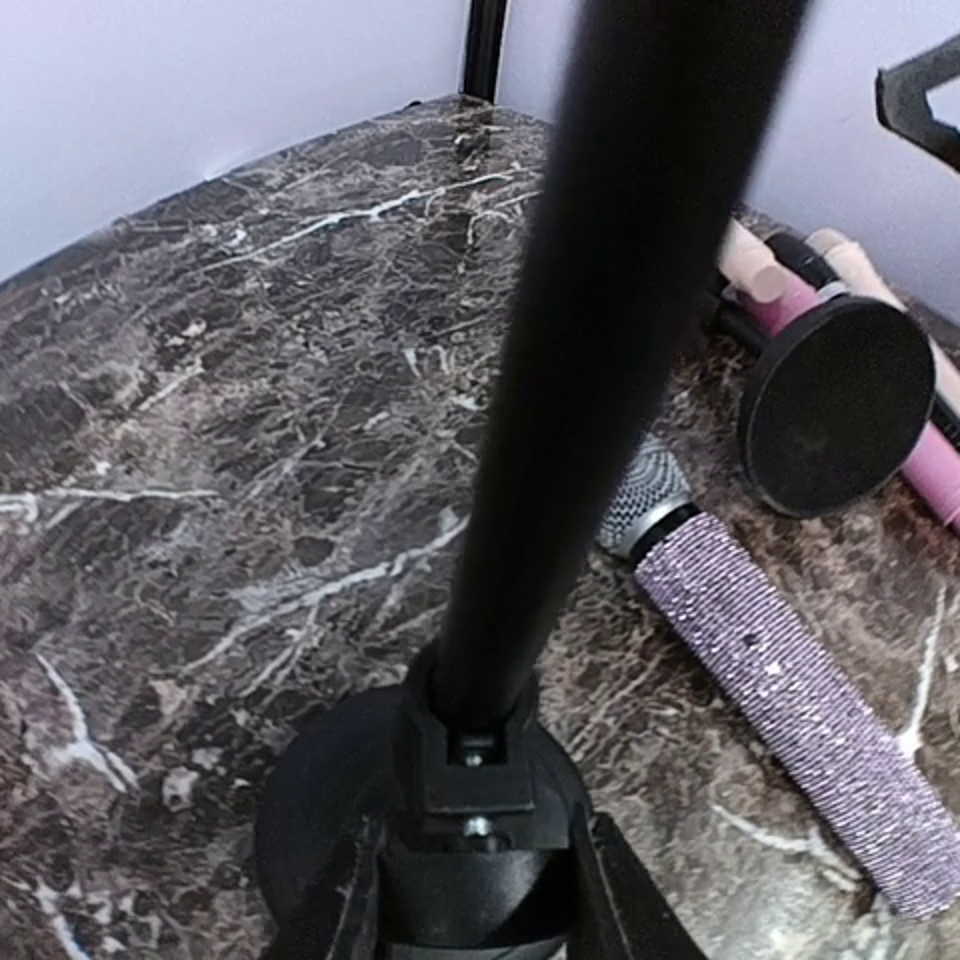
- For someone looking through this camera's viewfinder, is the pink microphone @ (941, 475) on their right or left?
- Right
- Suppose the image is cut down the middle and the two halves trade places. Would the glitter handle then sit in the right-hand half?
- No
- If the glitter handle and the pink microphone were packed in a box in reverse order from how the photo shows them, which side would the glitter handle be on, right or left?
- Right
